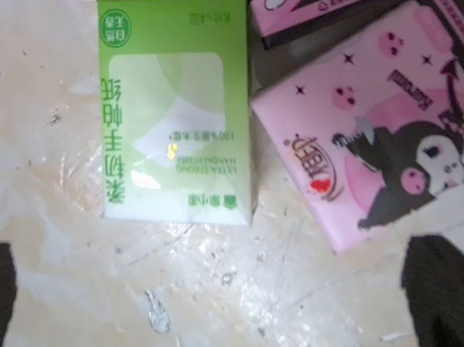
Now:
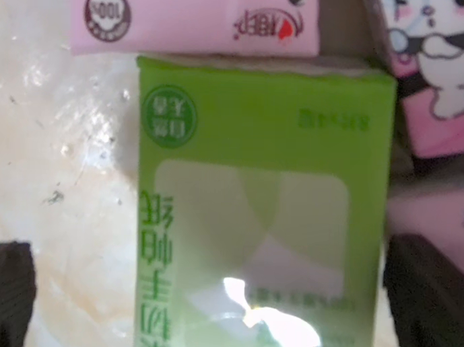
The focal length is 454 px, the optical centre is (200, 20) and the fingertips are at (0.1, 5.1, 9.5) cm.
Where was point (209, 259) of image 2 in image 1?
[144, 117]
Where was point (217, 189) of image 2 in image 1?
[145, 69]
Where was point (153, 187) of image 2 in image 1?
[108, 75]
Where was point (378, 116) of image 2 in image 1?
[235, 12]
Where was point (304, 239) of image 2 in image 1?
[199, 95]
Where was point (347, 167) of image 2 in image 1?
[220, 45]
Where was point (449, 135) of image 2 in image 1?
[277, 19]
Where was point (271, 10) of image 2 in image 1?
out of view
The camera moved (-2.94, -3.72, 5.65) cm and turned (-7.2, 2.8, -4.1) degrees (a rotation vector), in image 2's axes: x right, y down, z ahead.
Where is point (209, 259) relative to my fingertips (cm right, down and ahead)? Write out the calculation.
In image 1: (144, 117)
Lens distortion: small
Without the rotation = (144, 117) rotated by (7.2, -2.8, 4.1) degrees = (118, 54)
Shift in y = 54 - 259 = -205 px
Pixels from centre = 54 - 20 = 34 px
Depth = (focal length · move down - pixels from centre · move ahead) / shift = (454 · (-3.72) - 34 · 5.65) / (-205) = (-1688.88 - 192.1) / (-205) = -1880.98 / (-205) = 9.2 cm
Right of the camera ≈ 0.2 cm
Down from the camera ≈ 4.5 cm
Offset = (right, down, depth) - fingertips = (0.2, 4.5, 9.2) - (0.1, 5.1, 9.5) = (0.1, -0.6, -0.3) cm
Between the fingers? yes
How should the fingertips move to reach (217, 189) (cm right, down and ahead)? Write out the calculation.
In image 1: (145, 69)
Lens distortion: small
Without the rotation = (145, 69) rotated by (7.2, -2.8, 4.1) degrees = (121, 7)
Shift in y = 7 - 189 = -182 px
Pixels from centre = 7 - 20 = -13 px
Depth = (focal length · move down - pixels from centre · move ahead) / shift = (454 · (-3.72) - (-13) · 5.65) / (-182) = (-1688.88 - (-73.45)) / (-182) = -1615.43 / (-182) = 8.9 cm
Right of the camera ≈ 0.3 cm
Down from the camera ≈ 3.1 cm
Offset = (right, down, depth) - fingertips = (0.3, 3.1, 8.9) - (0.1, 5.1, 9.5) = (0.2, -2.0, -0.6) cm
Between the fingers? no
